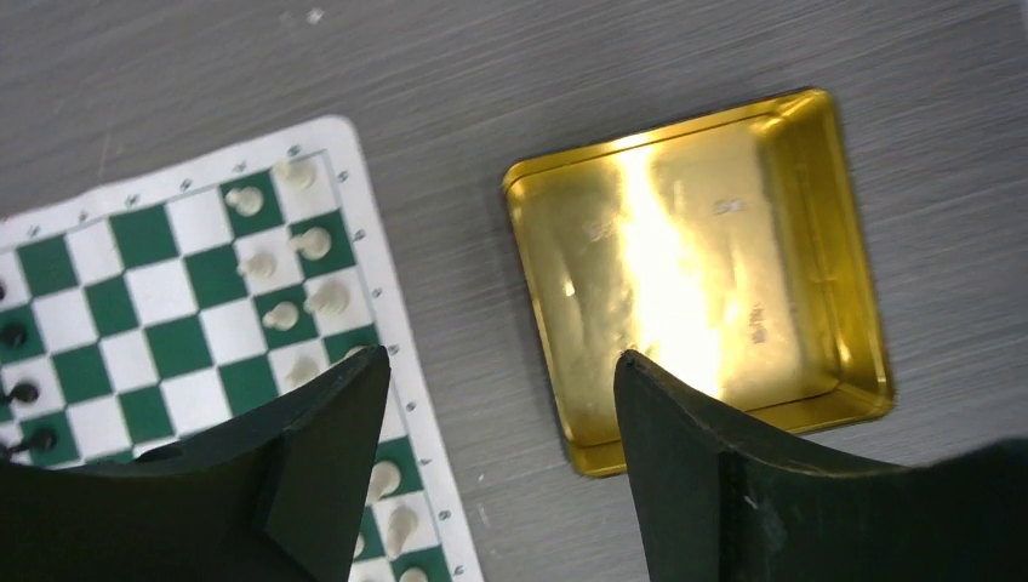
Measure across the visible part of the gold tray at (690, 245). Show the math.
True size ≈ 17.9 cm
Edge pixels: (538, 323), (862, 248)
Apparent size = sqrt((862 - 538)^2 + (323 - 248)^2) = 333 px
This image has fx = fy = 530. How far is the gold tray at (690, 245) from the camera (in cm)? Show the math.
Depth = focal length * true size / apparent size = 530 * 17.9 / 333 = 28.5 cm
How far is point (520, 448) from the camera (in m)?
0.328
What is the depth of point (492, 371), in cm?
32.6
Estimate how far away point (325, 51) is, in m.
0.322
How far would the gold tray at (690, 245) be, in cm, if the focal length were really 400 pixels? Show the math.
Depth = focal length * true size / apparent size = 400 * 17.9 / 333 = 21.5 cm
